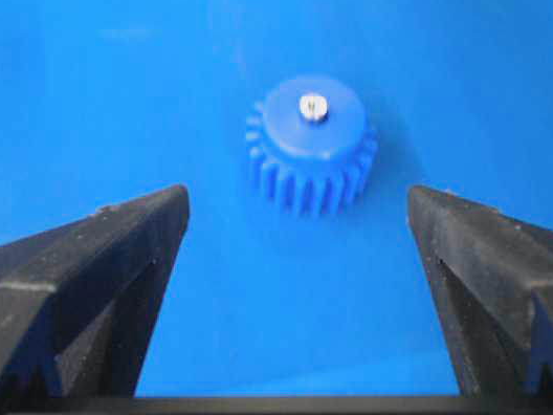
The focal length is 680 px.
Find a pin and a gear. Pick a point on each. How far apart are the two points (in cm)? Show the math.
Pin: pixel (312, 108), depth: about 31.3 cm
Gear: pixel (312, 158), depth: about 30.5 cm
Offset across the image: about 2.3 cm
Depth offset = 31.3 - 30.5 = 0.8 cm
Total distance = sqrt(offset across the image^2 + depth offset^2) = sqrt(2.3^2 + 0.8^2) = 2.4 cm
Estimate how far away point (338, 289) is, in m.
0.316
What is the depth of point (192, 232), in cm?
32.5
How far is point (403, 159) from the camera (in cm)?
36.0
